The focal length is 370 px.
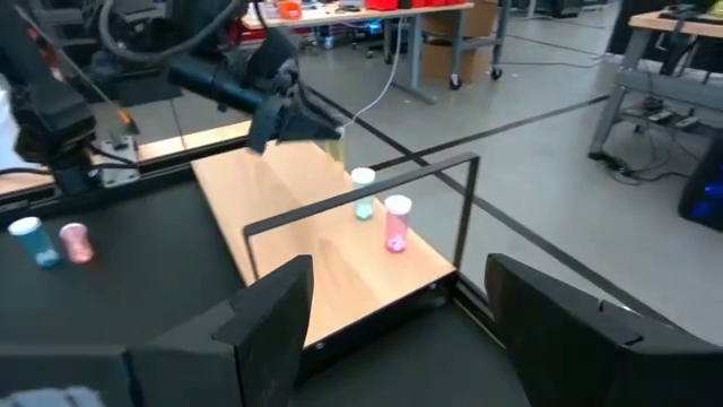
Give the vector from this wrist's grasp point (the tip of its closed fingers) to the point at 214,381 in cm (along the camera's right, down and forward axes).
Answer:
(-3.2, 0.6, -5.8)

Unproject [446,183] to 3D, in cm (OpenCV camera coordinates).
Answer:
(49.5, -12.8, 216.6)

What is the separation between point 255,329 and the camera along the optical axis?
0.212 feet

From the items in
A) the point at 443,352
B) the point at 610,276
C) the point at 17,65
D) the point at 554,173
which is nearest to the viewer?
the point at 443,352

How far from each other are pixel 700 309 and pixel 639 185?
0.92m

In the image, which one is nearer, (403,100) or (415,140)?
(415,140)

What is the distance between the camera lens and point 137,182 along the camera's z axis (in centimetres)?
58.2

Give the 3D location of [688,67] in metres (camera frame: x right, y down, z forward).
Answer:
(1.846, -0.783, 2.054)

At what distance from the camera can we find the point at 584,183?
2.14 meters

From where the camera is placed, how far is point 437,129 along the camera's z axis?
9.111 ft

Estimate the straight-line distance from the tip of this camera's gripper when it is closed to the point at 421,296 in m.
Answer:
0.28

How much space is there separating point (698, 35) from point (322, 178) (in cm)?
231.3

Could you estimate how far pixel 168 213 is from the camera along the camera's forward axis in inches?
21.41

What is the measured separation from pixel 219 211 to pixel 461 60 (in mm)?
3431

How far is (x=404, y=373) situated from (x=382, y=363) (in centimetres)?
2.3

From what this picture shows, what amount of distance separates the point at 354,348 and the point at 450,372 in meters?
0.09

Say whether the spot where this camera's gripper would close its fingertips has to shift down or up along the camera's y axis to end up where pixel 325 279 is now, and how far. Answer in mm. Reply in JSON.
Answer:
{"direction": "down", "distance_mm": 58}

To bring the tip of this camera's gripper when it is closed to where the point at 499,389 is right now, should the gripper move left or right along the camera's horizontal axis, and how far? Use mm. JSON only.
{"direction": "right", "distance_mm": 112}

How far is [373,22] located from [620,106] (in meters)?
3.19

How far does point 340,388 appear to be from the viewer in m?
0.33

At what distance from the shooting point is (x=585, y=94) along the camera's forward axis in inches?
131.21

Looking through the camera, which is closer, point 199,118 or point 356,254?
point 356,254

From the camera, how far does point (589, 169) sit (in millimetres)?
2280

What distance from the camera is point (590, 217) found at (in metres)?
1.88

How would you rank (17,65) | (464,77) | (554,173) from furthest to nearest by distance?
(464,77) → (554,173) → (17,65)

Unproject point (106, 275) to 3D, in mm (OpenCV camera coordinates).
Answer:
(-314, 86, 443)

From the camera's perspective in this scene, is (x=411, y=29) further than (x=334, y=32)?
No
